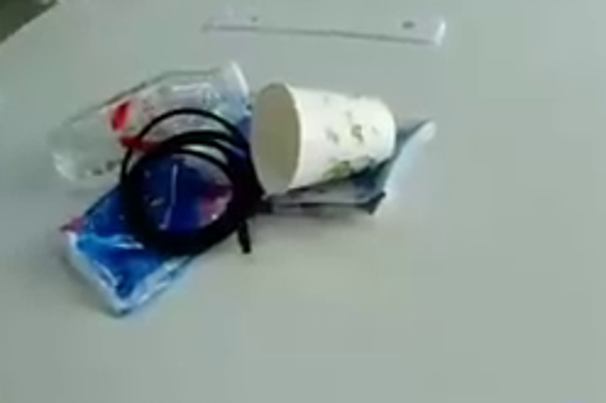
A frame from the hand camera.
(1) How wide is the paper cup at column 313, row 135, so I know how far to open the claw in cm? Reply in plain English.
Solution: Side to side, the width of the paper cup at column 313, row 135 is about 5.7 cm.
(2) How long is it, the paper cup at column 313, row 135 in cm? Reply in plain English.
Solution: At full length, the paper cup at column 313, row 135 measures close to 9.5 cm.
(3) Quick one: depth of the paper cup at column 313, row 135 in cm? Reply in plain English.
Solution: The distance from the camera to the paper cup at column 313, row 135 is 30.6 cm.
